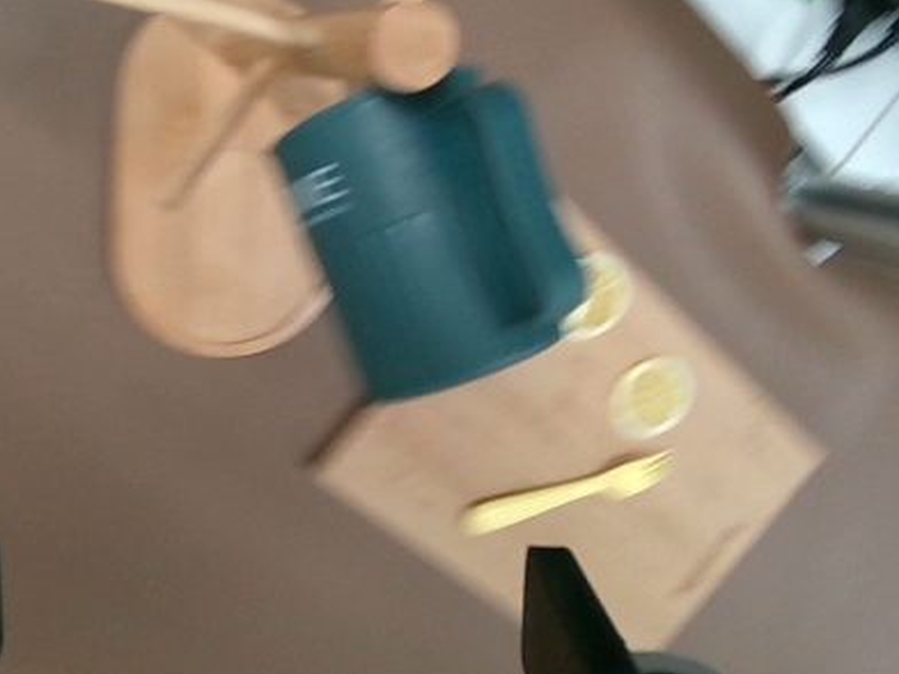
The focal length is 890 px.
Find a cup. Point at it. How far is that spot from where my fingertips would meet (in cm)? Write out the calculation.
Where the fingertips would meet: pixel (263, 595), depth ≈ 16.4 cm
Cup: pixel (439, 239), depth ≈ 27.1 cm
Forward = object depth - fingertip depth = 27.1 - 16.4 = 10.7 cm
Right of the fingertips ≈ 4.7 cm
Down from the fingertips ≈ -6.8 cm
Straight-line distance = sqrt(forward^2 + right^2 + down^2) = sqrt(10.7^2 + 4.7^2 + (-6.8)^2) = 13.5 cm
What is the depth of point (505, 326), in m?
0.277
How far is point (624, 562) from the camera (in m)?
0.658
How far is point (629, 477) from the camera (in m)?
0.631
